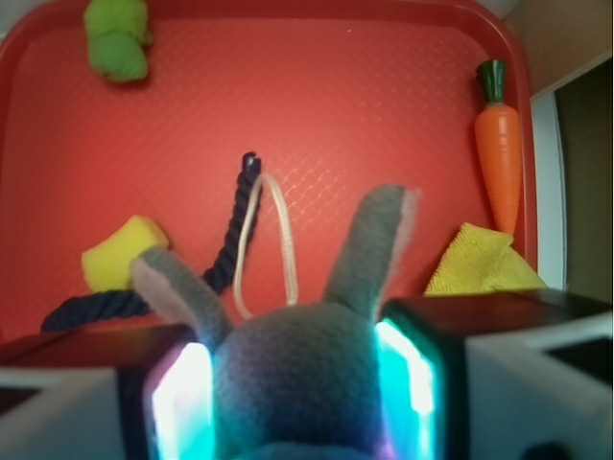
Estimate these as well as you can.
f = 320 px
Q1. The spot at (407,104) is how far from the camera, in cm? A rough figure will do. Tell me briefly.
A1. I'd estimate 23 cm.

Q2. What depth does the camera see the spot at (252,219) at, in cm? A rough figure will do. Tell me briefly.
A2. I'd say 22 cm.

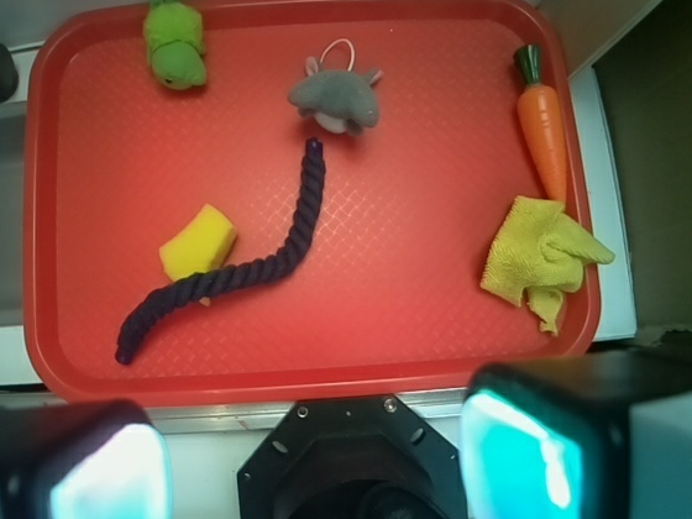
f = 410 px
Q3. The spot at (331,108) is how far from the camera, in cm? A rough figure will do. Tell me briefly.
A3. I'd estimate 27 cm.

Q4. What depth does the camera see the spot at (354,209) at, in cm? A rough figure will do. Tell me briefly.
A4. I'd say 31 cm.

